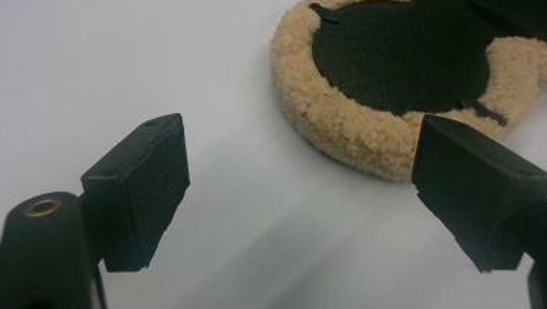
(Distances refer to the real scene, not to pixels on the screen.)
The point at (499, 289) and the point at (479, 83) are 9 centimetres apart.
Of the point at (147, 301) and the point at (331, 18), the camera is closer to the point at (147, 301).
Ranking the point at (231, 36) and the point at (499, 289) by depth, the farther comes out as the point at (231, 36).
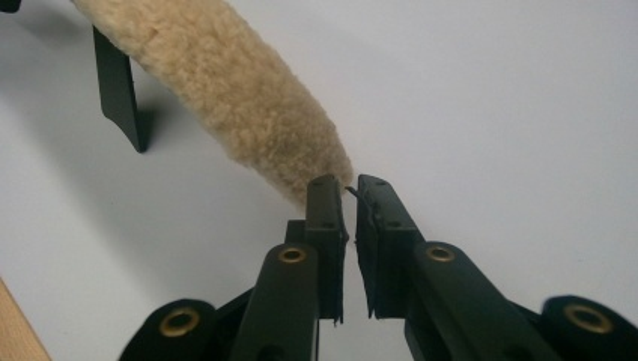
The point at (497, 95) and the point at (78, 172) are 30 centimetres apart.
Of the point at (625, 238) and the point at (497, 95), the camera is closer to the point at (625, 238).
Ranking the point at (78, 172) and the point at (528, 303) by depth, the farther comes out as the point at (78, 172).
